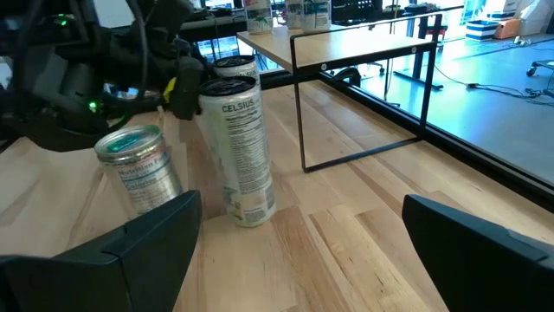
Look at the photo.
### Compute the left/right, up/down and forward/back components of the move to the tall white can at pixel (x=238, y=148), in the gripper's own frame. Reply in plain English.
In the tool frame, the offset from the fingertips to the tall white can at pixel (x=238, y=148) is 2.0 inches left, 1.1 inches down and 6.0 inches forward.

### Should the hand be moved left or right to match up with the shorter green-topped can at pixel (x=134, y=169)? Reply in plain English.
Relative to the end effector, the shorter green-topped can at pixel (x=134, y=169) falls on the left.

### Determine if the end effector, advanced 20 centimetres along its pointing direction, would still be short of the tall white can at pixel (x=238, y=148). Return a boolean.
False

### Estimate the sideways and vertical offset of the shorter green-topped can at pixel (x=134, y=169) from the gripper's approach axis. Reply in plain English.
The alignment correction needed for the shorter green-topped can at pixel (x=134, y=169) in the gripper's frame is 5.0 inches left and 1.2 inches down.

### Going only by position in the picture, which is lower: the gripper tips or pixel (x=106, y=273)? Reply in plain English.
In the picture, pixel (x=106, y=273) appears lower than the gripper tips.

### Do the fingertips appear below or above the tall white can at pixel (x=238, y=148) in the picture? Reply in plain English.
In the picture, the fingertips are below the tall white can at pixel (x=238, y=148).

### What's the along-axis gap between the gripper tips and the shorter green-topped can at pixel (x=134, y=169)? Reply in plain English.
The axial distance from the jaws to the shorter green-topped can at pixel (x=134, y=169) is 4.3 inches.

